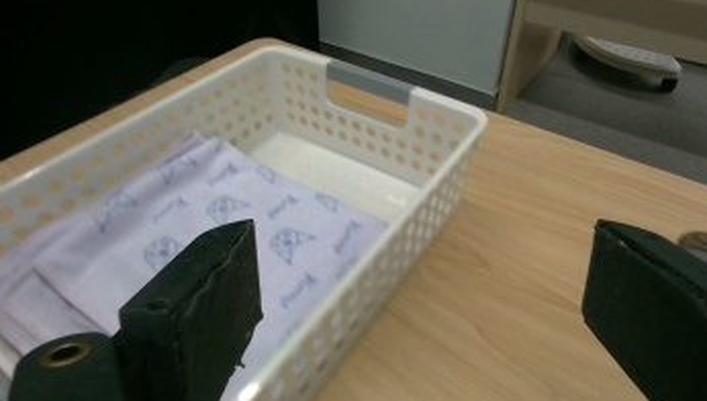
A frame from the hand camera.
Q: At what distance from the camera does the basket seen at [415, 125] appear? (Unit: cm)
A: 33.8 cm
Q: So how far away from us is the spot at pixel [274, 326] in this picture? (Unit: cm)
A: 26.8 cm
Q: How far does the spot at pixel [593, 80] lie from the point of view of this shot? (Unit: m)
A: 1.618 m
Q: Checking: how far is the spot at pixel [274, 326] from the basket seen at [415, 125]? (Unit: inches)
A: 7.0 in
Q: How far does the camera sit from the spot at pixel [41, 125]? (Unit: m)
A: 1.055 m
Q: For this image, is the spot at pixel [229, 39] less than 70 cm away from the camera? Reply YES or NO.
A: NO
